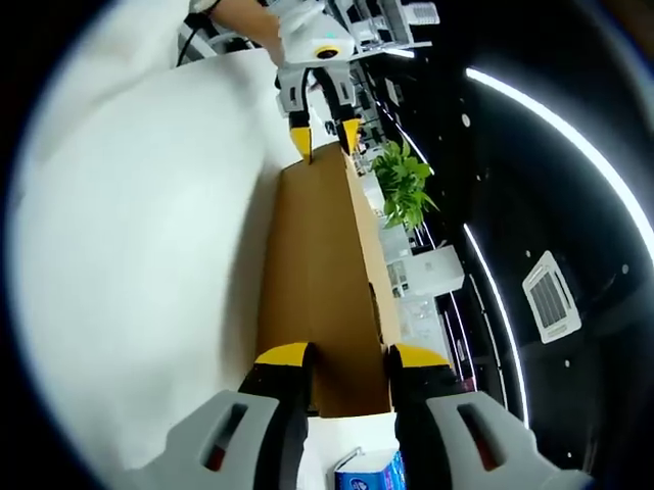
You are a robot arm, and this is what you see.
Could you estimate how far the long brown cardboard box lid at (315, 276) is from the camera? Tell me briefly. 0.148m from the camera.
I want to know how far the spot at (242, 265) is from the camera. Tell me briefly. The camera is 0.157m from the spot at (242, 265).
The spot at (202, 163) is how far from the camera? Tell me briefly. About 0.133m.
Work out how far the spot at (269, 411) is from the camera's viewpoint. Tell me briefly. Approximately 0.053m.
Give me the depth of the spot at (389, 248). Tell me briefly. I'd estimate 2.074m.
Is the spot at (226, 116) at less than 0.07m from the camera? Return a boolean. False
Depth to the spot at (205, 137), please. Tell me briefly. Close to 0.138m.
